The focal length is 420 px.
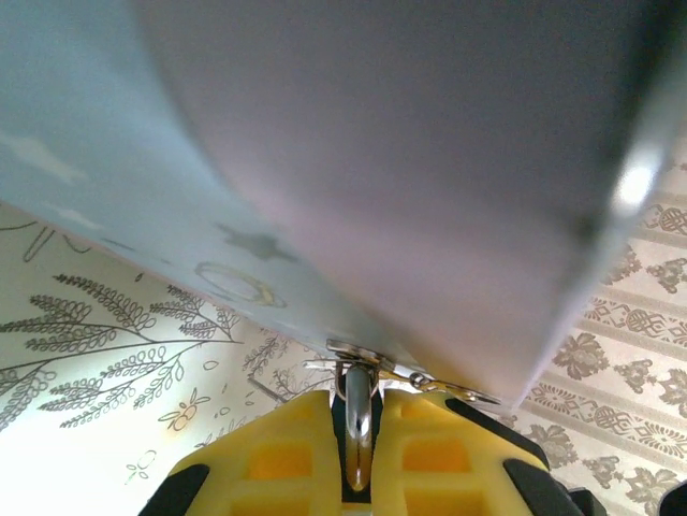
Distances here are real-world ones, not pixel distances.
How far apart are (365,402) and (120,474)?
80mm

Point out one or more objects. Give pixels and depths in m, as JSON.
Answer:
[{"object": "padlock", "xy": [357, 421], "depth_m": 0.074}]

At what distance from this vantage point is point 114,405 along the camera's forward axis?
0.10 meters

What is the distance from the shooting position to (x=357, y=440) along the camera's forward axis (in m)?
0.07

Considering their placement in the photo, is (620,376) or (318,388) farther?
(620,376)

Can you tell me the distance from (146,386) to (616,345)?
0.63m

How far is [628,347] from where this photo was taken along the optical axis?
1.851ft

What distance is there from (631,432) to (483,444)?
0.65 metres

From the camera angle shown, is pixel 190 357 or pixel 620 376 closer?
pixel 190 357

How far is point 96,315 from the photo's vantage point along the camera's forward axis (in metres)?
0.09

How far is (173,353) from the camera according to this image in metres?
0.12

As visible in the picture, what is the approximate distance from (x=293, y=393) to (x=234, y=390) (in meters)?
0.05

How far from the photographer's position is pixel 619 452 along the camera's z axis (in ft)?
1.85

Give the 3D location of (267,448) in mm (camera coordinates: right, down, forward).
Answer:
(-14, 33, 71)

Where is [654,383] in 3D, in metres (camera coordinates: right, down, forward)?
(0.409, 0.166, 0.551)

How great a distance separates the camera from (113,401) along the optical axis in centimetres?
10.3

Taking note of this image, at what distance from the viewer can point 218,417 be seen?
14.3 centimetres

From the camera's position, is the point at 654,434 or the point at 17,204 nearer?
the point at 17,204
